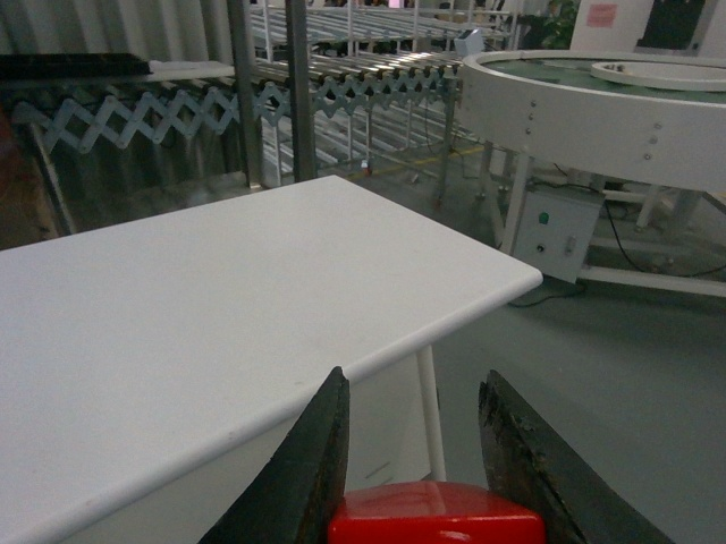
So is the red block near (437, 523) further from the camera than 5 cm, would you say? Yes.
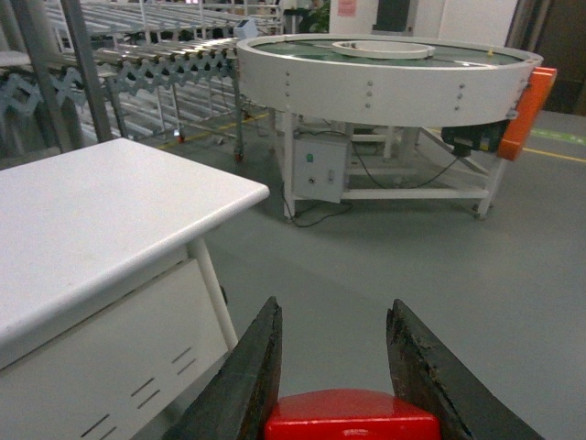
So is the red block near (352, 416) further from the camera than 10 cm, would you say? No.
